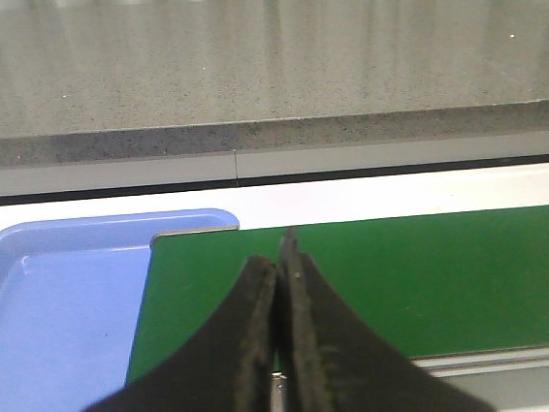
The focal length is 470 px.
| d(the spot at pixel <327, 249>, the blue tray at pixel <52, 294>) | 27.4 cm |
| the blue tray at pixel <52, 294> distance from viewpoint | 47.8 cm |
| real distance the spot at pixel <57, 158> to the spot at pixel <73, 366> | 26.9 cm |
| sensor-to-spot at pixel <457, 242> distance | 41.4 cm |
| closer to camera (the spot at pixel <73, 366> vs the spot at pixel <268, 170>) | the spot at pixel <73, 366> |
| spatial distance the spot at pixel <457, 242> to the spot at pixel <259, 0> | 88.0 cm |
